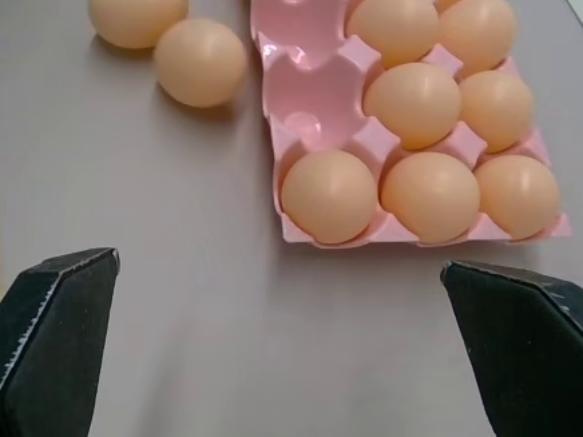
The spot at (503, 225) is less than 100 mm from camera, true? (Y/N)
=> N
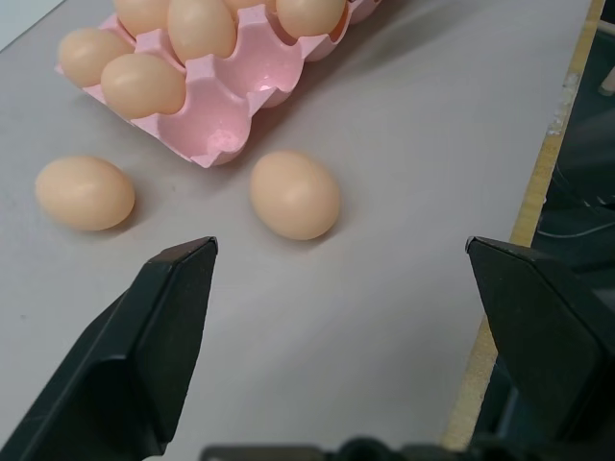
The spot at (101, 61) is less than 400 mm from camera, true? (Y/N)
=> Y
